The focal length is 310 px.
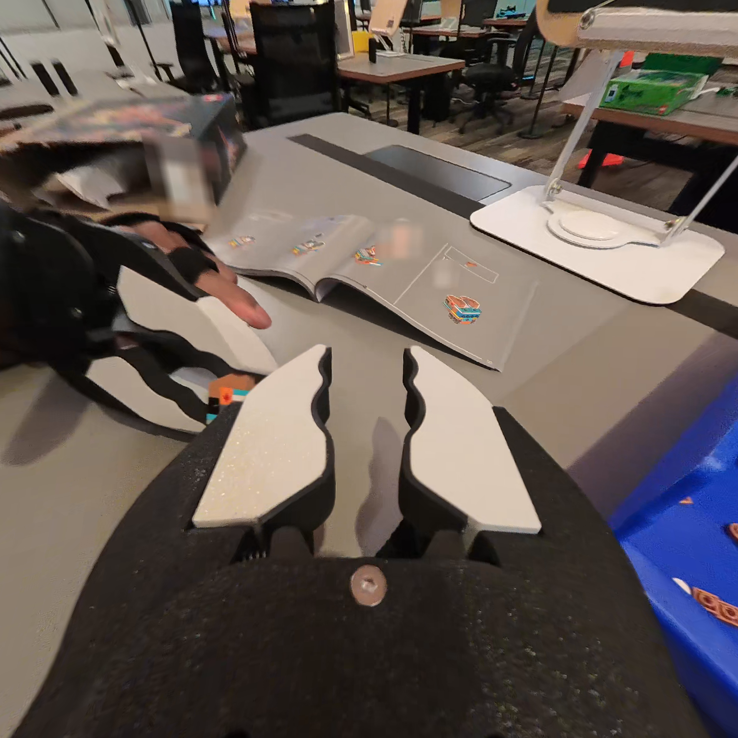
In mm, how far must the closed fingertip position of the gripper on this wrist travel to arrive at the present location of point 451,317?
140

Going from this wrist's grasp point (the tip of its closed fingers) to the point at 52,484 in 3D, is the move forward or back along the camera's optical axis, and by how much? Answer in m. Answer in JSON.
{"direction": "forward", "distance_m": 0.045}

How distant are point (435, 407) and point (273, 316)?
8.86 inches

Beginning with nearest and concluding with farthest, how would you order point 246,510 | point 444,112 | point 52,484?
point 246,510 → point 52,484 → point 444,112

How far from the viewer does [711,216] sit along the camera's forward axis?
1418 mm

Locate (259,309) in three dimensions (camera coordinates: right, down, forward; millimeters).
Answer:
(-69, -37, 194)

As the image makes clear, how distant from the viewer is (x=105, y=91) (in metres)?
1.477

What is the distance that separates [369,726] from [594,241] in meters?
0.419

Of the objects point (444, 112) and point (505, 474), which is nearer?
point (505, 474)

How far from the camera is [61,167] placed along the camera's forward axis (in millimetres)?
450

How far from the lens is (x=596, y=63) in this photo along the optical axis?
2.841 metres

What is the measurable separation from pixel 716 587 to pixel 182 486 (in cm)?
23.4

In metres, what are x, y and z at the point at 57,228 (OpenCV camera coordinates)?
(-0.152, -0.068, 0.151)

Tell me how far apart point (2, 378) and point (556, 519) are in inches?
14.74

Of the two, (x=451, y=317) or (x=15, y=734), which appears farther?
(x=451, y=317)

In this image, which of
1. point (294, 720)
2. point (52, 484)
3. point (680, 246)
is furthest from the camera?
point (680, 246)

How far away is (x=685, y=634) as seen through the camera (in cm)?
10.0

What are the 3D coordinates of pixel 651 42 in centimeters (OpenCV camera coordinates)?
(24.6, -28.4, 26.9)

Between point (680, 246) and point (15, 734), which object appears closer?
point (15, 734)

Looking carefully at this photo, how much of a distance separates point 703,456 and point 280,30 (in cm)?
238.0

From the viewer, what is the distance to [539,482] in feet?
0.236

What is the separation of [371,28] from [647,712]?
3.383m

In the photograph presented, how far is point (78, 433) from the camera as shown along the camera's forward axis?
8.30 inches

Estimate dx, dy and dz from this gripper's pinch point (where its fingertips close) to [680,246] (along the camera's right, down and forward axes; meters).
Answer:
(0.328, -0.120, 0.181)

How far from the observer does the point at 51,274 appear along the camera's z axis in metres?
0.157

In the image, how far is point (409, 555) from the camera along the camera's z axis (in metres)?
0.161

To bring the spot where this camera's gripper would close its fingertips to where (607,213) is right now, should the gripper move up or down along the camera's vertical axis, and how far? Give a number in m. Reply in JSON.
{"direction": "up", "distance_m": 0.180}
